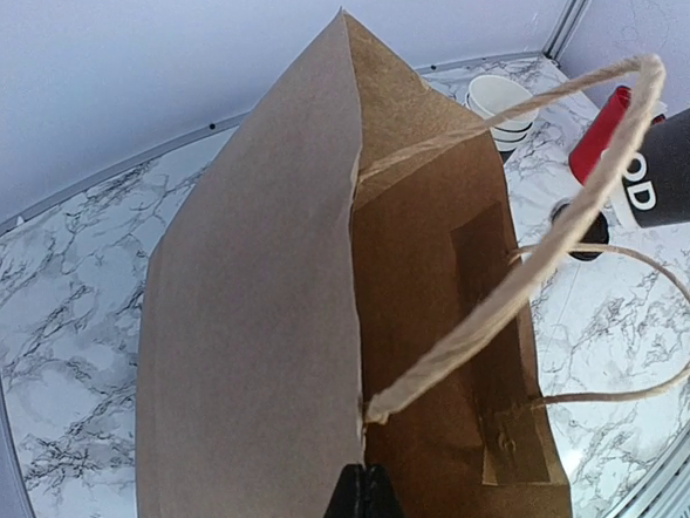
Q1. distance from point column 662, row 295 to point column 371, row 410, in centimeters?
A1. ~60.5 cm

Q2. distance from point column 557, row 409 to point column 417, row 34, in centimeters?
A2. ~60.8 cm

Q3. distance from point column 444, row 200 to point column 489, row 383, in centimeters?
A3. ~10.2 cm

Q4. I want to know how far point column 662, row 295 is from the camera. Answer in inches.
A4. ~18.3 in

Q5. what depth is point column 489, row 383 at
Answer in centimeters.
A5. ~18.7 cm

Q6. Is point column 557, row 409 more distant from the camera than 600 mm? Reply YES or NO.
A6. NO

